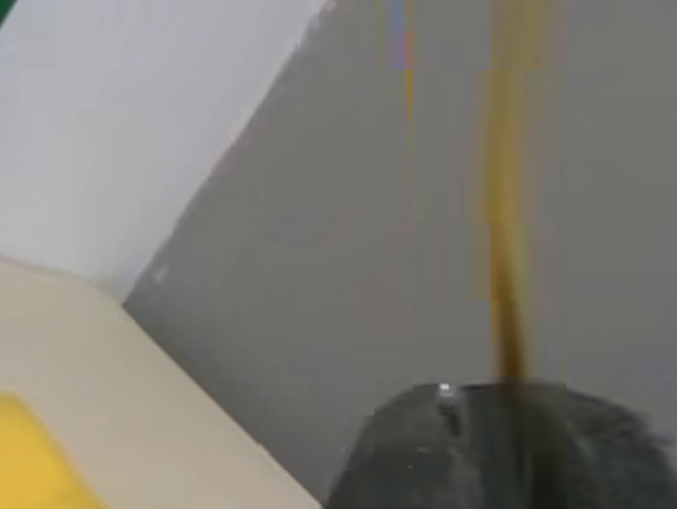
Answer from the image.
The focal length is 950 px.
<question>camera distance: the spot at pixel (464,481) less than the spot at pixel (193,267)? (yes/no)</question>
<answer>Yes.</answer>
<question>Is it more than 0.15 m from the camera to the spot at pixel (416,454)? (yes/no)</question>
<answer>No.</answer>
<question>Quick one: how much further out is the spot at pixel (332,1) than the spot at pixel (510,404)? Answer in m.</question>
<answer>Measured from the camera, the spot at pixel (332,1) sits behind the spot at pixel (510,404) by 0.744 m.</answer>
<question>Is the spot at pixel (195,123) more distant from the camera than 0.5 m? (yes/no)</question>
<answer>Yes.</answer>
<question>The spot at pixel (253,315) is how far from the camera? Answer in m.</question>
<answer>The estimated depth of the spot at pixel (253,315) from the camera is 0.800 m.</answer>
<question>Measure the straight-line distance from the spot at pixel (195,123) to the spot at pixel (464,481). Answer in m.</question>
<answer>The actual distance between the spot at pixel (195,123) and the spot at pixel (464,481) is close to 0.753 m.</answer>
